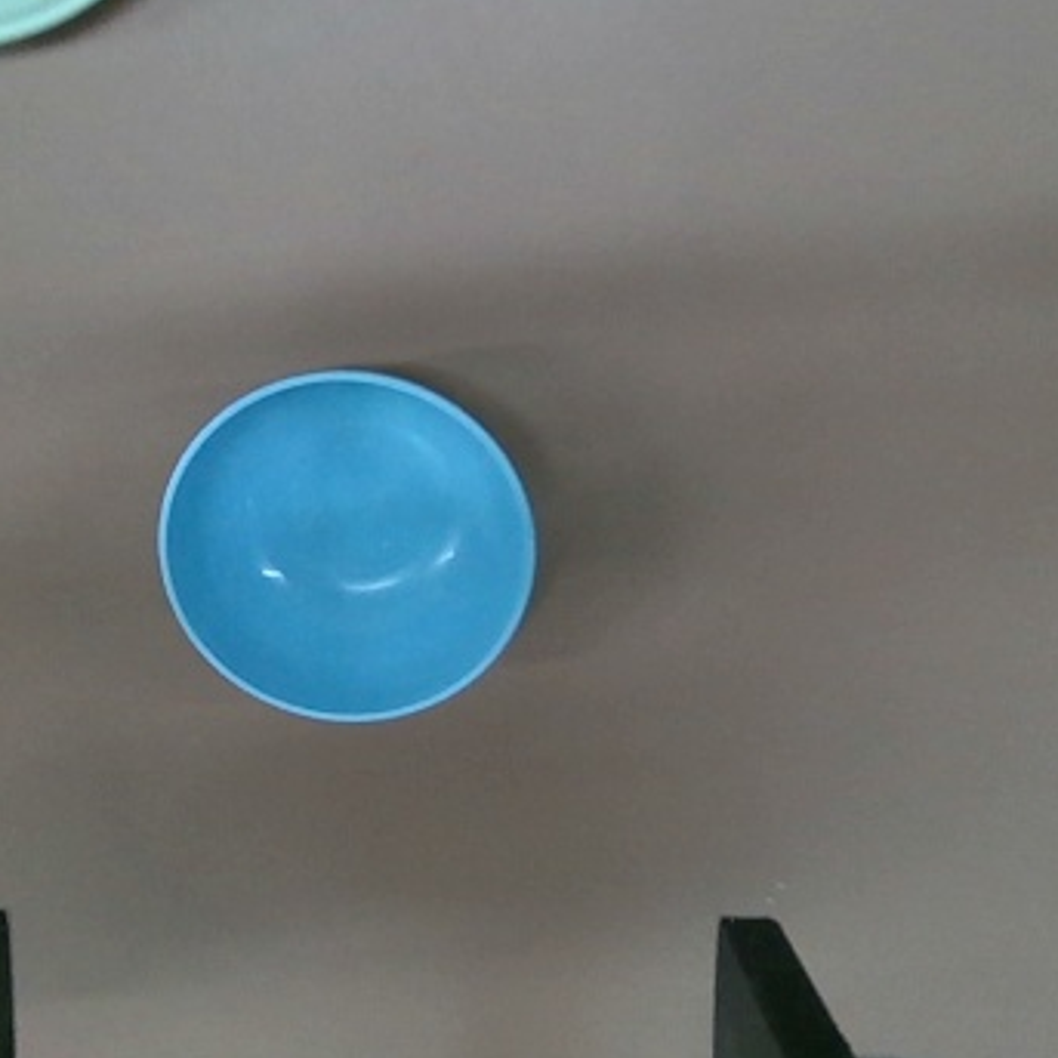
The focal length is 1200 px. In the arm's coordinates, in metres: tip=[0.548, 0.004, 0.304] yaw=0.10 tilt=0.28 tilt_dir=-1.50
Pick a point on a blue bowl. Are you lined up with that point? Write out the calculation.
Blue bowl: pixel (347, 541)
Going straight down, the gripper lands at: (418, 390)
Offset right in the image ≈ -0.031 m
Offset up in the image ≈ -0.071 m
Image right, in the arm's axes = (cos(yaw), sin(yaw)) = (cos(0.10), sin(0.10)) = (0.995, 0.100)
Image up, in the arm's axes = (-sin(yaw), cos(yaw)) = (-0.100, 0.995)
Move = offset right × image right + offset up × image up = -0.031 × (0.995, 0.100) + (-0.071) × (-0.100, 0.995) = (-0.024, -0.074) m
Target = tip + move = (0.548, 0.004) + (-0.024, -0.074) = (0.524, -0.070) m
Distance to move = √((-0.024)² + (-0.074)²) = 0.078 m
Lined up (within 0.02 m)? 0.078 ≥ 0.02, so no
